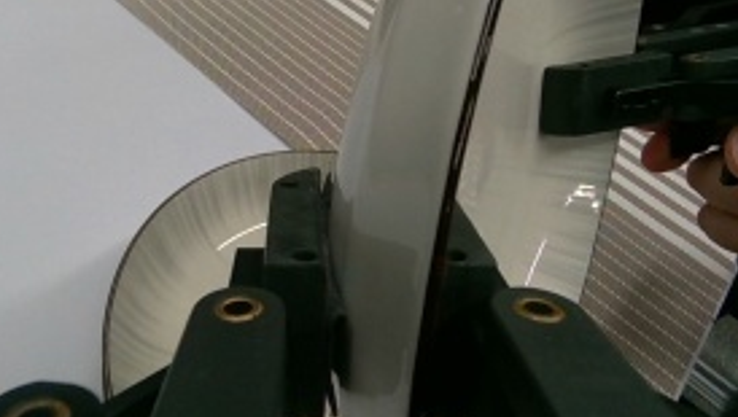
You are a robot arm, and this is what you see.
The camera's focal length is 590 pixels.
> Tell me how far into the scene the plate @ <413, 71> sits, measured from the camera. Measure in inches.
Its depth is about 2.8 inches.
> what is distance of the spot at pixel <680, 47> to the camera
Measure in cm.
It's 21.6 centimeters away.
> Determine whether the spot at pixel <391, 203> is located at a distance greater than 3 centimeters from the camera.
yep
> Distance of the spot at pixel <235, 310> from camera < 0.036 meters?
nope
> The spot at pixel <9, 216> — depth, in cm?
23.0 centimeters from the camera.
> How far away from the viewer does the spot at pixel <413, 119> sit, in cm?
I'd say 7.1 centimeters.
